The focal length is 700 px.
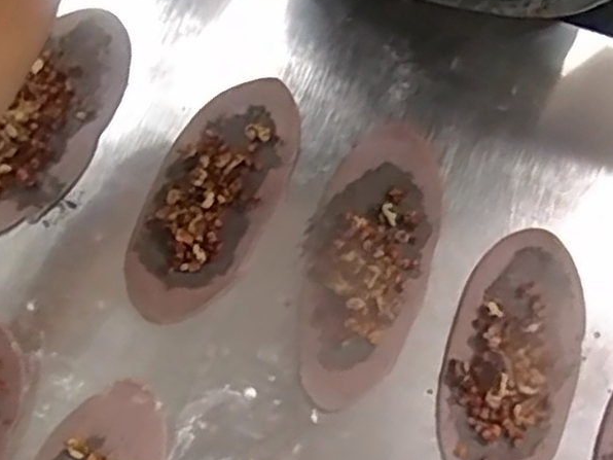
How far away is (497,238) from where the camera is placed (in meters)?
0.508

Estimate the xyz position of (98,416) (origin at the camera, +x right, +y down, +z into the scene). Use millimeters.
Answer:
(-143, 128, 480)

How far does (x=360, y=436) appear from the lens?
48.1 centimetres

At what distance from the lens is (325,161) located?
521 millimetres

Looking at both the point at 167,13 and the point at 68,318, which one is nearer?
the point at 68,318

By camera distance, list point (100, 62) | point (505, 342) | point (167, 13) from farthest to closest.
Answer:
point (167, 13)
point (100, 62)
point (505, 342)

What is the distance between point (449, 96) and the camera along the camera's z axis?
1.735ft

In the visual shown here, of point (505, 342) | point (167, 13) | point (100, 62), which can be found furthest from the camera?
point (167, 13)

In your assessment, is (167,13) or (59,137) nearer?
(59,137)

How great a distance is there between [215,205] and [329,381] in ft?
0.483

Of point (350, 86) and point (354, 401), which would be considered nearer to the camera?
point (354, 401)

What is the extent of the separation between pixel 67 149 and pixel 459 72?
0.985ft

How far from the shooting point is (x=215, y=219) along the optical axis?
50.0 cm

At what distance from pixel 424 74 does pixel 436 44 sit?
0.028 metres

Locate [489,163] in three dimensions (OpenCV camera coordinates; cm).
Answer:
(13.5, -4.9, 51.8)

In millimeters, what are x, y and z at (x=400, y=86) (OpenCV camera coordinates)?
(72, -109, 533)

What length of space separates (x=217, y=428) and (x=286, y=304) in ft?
0.321

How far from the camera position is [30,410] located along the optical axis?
1.576ft

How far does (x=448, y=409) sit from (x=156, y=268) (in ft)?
0.746

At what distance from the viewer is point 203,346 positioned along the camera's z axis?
19.41 inches

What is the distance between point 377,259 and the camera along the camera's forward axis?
49.2cm

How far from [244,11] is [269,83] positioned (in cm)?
58.8

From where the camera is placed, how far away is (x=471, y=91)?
52.9cm
